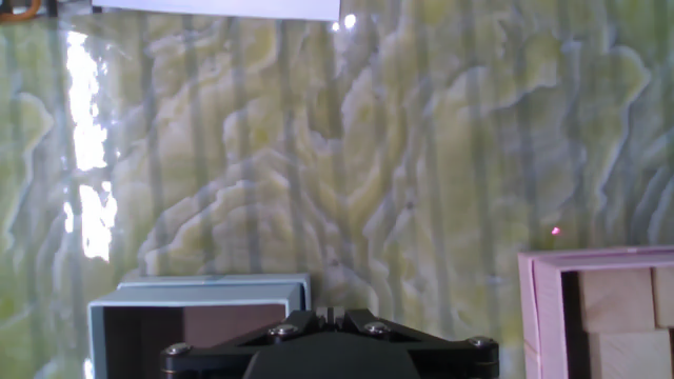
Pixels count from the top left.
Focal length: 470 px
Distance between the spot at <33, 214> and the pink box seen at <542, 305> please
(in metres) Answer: 0.431 metres
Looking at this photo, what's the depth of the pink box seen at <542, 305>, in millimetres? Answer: 356 millimetres
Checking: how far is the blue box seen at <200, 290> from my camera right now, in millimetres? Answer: 375 millimetres
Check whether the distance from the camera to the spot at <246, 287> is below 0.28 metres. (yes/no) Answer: no
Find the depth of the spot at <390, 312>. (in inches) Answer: 15.9 inches
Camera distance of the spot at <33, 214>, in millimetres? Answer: 420 millimetres
